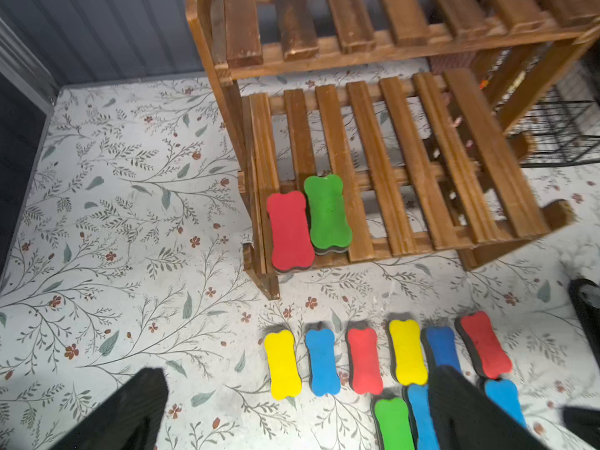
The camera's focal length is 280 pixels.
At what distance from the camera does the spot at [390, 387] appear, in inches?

Approx. 14.1 in.

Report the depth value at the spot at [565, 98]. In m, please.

Approx. 0.496 m.

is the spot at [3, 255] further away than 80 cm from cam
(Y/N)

N.

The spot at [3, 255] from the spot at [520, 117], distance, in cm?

Approx. 76.9 cm.

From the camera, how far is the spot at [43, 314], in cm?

Approx. 38.5 cm.

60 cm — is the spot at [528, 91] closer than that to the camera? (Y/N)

Y.

